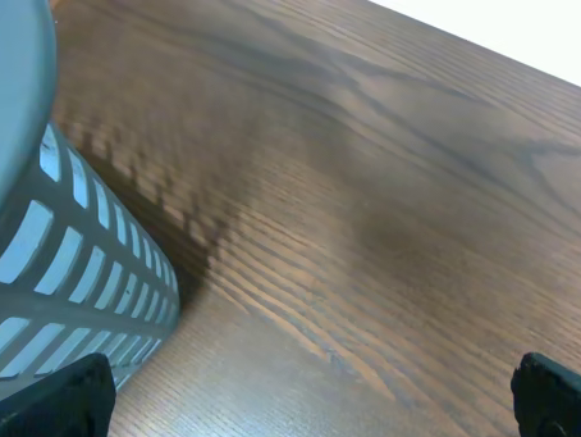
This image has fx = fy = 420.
To get my fingers lined up with the grey basket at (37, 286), which way and how far do I move sideways?
A. right: 10 cm
B. left: 10 cm
B
From the fingertips, how far forward (along the gripper axis) is the grey basket?
A. 2 cm
B. 5 cm
B
